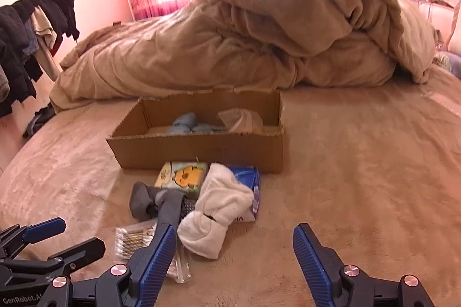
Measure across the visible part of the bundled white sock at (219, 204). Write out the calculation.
Real span ≈ 8.7 cm
Edges: (194, 253), (234, 177)
Span in the image = √((234 - 194)² + (253 - 177)²) = 86 px
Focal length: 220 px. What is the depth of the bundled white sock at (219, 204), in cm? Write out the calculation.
Depth = focal length × real span / span in the image = 220 × 8.7 / 86 = 22.3 cm
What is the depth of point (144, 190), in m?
0.25
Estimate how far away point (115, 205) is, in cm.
28.1
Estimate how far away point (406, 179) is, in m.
0.24
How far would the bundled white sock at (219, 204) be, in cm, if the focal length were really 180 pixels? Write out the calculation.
Depth = focal length × real span / span in the image = 180 × 8.7 / 86 = 18.2 cm
